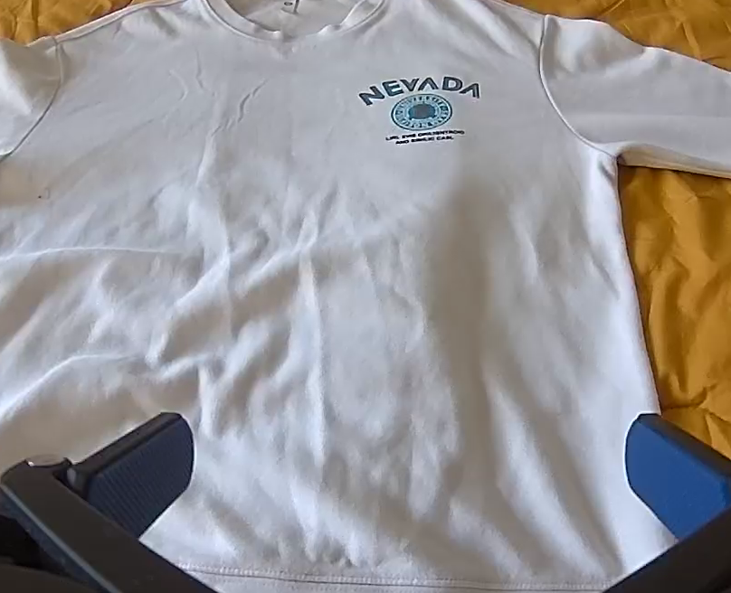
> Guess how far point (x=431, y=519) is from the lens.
32.3cm.
